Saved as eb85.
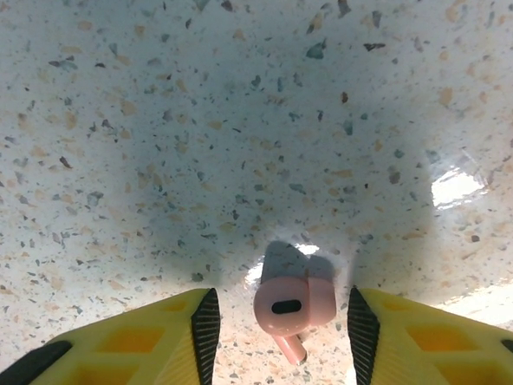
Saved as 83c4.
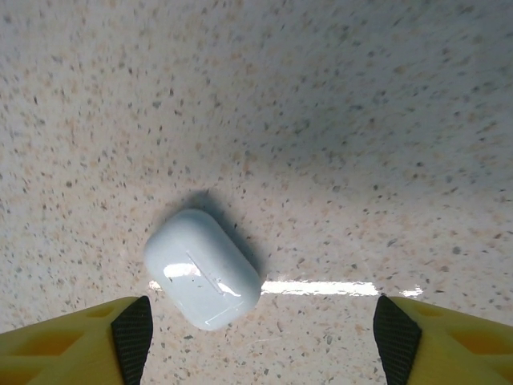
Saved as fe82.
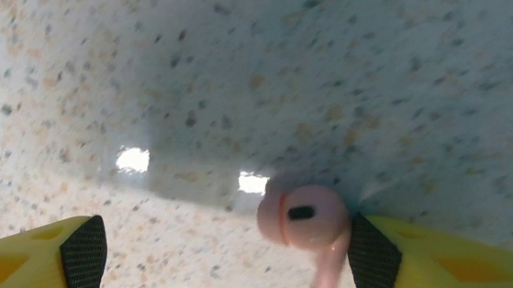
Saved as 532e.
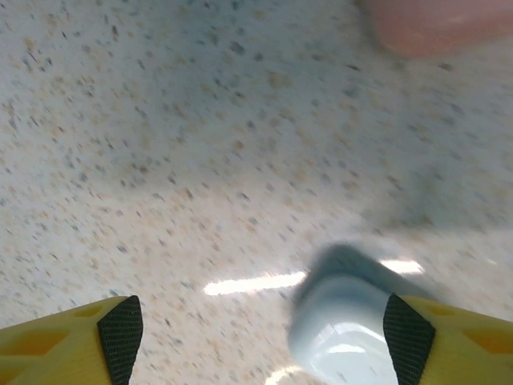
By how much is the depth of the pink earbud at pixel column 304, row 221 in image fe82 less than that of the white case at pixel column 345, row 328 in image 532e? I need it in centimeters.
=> 2.6 centimeters
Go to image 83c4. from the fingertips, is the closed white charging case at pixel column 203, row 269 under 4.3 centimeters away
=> no
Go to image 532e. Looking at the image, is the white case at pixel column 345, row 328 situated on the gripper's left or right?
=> right
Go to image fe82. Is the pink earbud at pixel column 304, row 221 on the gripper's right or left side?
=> right
